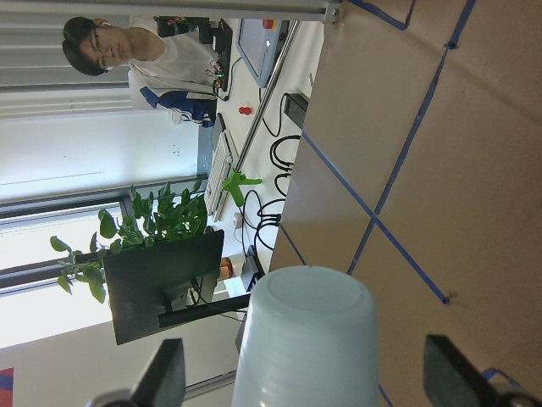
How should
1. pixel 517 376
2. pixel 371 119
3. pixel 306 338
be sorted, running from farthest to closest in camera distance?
pixel 371 119 > pixel 517 376 > pixel 306 338

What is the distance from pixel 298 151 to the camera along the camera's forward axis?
2.500 feet

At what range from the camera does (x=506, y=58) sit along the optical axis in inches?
14.59

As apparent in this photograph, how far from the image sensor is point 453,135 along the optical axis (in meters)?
0.438

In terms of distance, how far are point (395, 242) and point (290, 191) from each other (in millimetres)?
309

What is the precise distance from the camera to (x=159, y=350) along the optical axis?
136mm

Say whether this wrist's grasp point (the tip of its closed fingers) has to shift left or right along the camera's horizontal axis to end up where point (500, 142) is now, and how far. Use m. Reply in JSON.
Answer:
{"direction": "right", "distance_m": 0.213}

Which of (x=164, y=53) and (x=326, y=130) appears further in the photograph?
(x=164, y=53)

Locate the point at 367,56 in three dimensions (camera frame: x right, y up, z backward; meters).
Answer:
(0.131, 0.202, -0.542)

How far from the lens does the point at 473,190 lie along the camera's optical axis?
425 mm

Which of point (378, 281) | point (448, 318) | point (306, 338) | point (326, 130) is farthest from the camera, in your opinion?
point (326, 130)

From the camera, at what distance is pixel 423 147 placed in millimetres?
479

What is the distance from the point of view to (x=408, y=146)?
0.502m

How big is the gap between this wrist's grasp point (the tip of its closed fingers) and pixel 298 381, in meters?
0.014

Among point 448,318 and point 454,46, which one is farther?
point 448,318

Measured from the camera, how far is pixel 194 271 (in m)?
1.147

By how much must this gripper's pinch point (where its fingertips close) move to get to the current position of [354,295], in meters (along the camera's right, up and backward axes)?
(0.023, 0.019, -0.007)

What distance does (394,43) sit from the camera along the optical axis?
49.5 cm

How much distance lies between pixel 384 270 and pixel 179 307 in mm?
835

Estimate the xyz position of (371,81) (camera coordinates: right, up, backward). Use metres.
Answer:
(0.136, 0.168, -0.545)

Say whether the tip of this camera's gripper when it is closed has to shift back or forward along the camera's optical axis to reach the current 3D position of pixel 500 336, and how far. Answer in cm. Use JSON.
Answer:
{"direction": "forward", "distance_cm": 26.3}

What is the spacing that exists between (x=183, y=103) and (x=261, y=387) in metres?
1.636

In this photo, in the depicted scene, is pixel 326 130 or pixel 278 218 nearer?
pixel 326 130

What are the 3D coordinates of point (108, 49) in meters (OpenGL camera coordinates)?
(-0.569, 0.534, -1.366)

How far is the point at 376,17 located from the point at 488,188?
0.874 ft

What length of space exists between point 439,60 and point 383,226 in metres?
0.236

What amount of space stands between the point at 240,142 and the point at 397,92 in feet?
2.563
